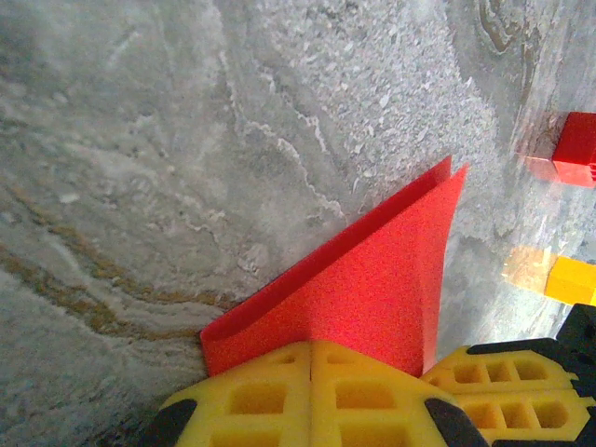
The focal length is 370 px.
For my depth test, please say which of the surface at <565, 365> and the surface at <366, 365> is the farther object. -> I think the surface at <565, 365>.
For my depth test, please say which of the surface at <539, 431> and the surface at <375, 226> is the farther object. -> I think the surface at <539, 431>.
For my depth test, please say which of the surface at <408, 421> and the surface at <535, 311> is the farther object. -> I think the surface at <535, 311>.
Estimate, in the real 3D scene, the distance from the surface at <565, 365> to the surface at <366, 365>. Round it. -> It's about 5 in.
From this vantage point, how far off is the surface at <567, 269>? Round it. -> 14 in from the camera.
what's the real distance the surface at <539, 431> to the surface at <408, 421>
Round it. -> Straight line: 4 in.
